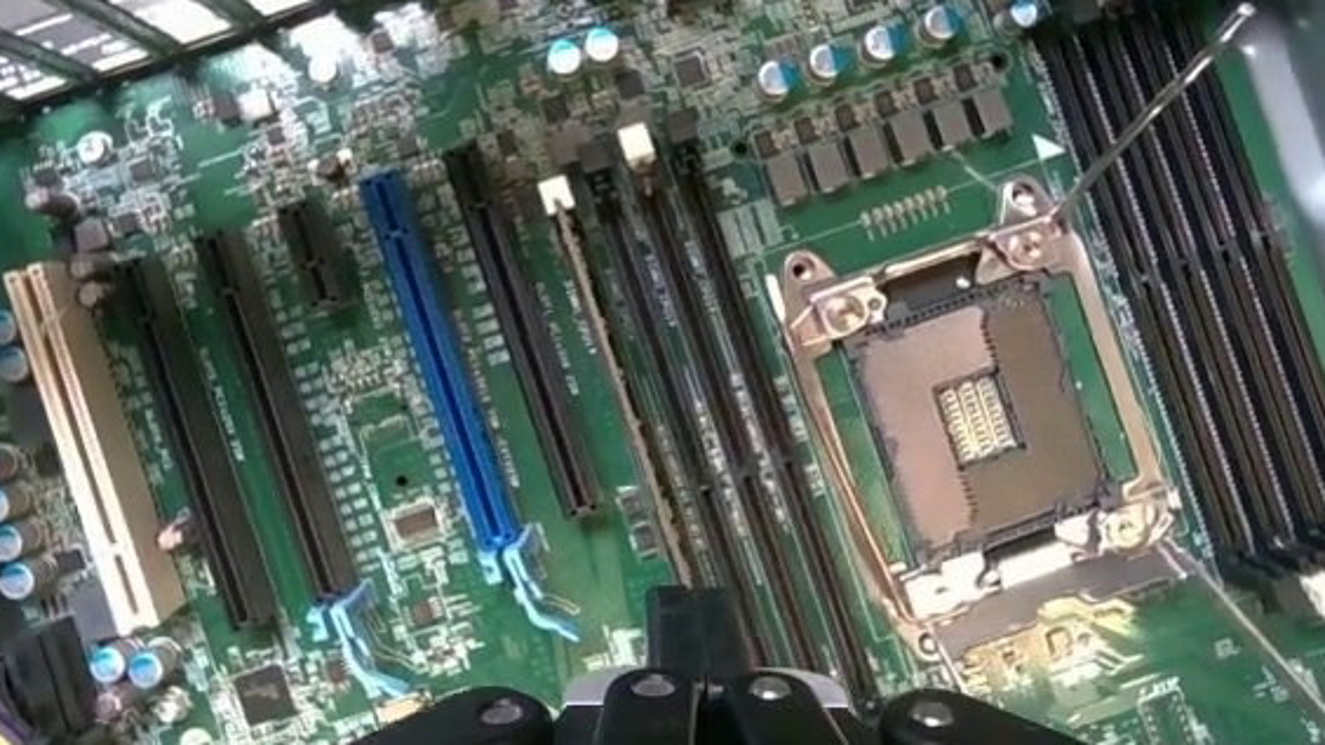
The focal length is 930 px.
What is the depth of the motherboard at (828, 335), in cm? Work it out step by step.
Physical size: about 32.3 cm
Opposite edges: (27, 609), (1279, 182)
Size in pixels = sqrt((1279 - 27)^2 + (609 - 182)^2) = 1323 px
Depth = focal length * physical size / size in pixels = 930 * 32.3 / 1323 = 22.7 cm
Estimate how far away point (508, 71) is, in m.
0.23
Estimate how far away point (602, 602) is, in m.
0.22
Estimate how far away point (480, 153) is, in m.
0.22
